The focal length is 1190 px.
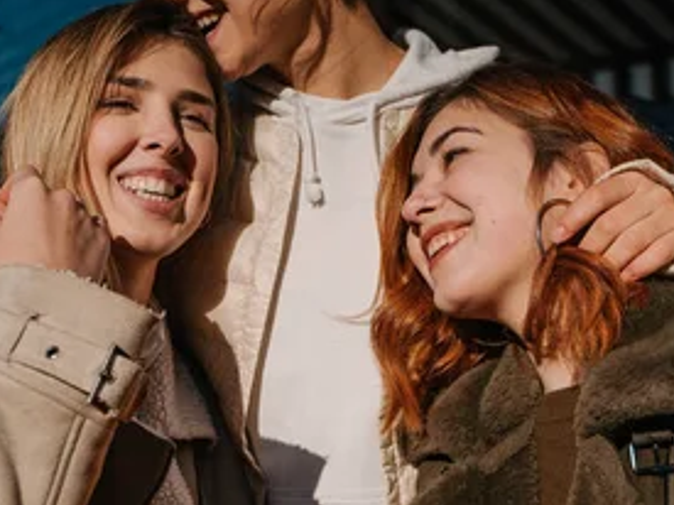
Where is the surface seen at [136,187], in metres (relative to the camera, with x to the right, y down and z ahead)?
(-0.34, -0.11, 2.02)

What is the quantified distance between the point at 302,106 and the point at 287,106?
3 centimetres

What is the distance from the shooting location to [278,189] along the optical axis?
95.8 inches

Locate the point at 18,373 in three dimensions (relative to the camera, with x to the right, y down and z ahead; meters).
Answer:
(-0.38, 0.15, 1.42)

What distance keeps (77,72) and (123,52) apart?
10 cm

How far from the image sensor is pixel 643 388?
1.70m

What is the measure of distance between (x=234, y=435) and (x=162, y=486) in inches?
14.6

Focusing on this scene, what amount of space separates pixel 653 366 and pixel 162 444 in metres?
0.73

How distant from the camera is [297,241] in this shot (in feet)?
8.01

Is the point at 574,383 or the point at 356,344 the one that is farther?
the point at 356,344

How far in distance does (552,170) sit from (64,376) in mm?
903

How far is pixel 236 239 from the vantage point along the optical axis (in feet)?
7.92

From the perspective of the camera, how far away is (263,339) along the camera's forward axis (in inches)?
92.0

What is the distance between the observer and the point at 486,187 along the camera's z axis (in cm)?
196

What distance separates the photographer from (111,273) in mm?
2007

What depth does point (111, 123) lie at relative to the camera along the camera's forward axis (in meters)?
2.02

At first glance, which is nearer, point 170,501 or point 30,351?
point 30,351

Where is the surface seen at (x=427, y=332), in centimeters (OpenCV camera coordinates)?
(17, 15, 219)

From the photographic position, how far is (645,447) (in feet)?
5.59

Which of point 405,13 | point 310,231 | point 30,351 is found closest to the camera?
point 30,351

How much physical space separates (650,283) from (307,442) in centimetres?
76

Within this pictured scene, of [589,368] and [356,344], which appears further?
[356,344]

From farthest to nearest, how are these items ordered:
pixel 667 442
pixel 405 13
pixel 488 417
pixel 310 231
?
pixel 405 13 → pixel 310 231 → pixel 488 417 → pixel 667 442
